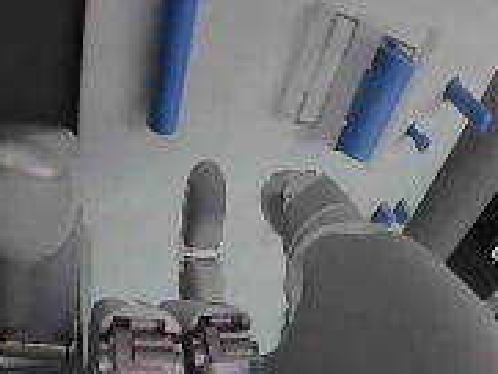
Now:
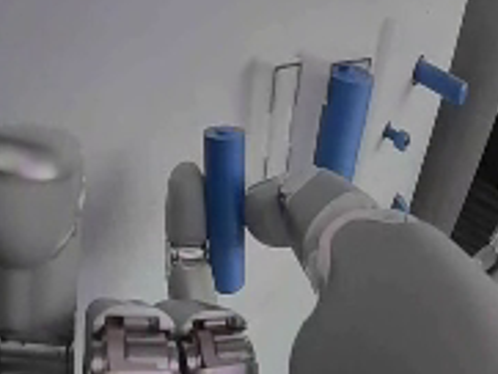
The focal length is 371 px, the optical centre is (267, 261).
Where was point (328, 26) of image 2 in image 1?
[387, 4]
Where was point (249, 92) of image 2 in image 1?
[307, 27]
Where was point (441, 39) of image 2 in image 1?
[477, 72]
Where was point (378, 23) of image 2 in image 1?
[427, 26]
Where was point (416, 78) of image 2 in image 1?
[447, 95]
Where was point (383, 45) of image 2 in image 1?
[428, 47]
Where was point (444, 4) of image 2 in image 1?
[487, 40]
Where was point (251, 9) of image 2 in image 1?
out of view
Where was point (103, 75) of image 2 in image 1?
out of view
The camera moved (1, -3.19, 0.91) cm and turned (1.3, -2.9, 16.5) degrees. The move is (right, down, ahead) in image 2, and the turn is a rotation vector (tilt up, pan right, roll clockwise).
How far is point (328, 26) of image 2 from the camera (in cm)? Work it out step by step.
Same point in image 1: (387, 4)
Lens distortion: too large to triangulate
Depth ≈ 18.3 cm
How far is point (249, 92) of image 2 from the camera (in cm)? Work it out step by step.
Same point in image 1: (307, 27)
Lens distortion: too large to triangulate
Depth ≈ 16.6 cm
